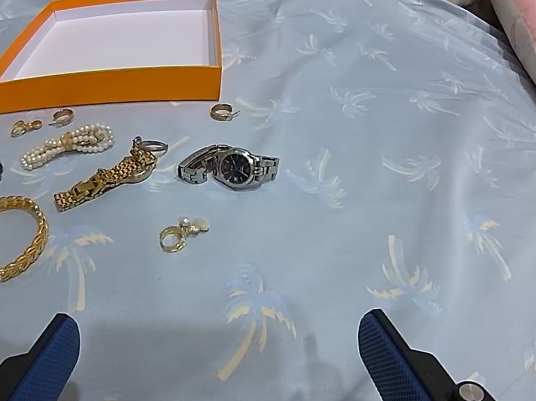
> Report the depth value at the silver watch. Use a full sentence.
Relative to the camera, the silver watch sits at a depth of 22.0 cm.
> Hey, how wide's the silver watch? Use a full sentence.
The real-world width of the silver watch is close to 2.4 cm.
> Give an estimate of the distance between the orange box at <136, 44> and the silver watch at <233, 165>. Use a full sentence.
A string stretched from the orange box at <136, 44> to the silver watch at <233, 165> would measure 21.2 cm.
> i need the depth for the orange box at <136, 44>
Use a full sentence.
The orange box at <136, 44> has a depth from the camera of 34.2 cm.
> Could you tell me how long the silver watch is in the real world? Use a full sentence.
Measured end to end, the silver watch is approximately 5.8 cm.
